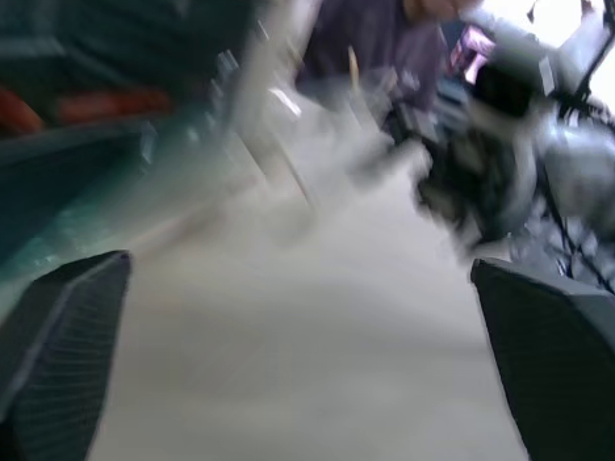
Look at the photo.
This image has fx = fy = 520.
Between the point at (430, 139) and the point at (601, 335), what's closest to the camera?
The point at (601, 335)
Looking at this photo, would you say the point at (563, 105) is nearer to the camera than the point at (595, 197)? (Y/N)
Y
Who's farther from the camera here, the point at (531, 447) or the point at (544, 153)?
The point at (544, 153)
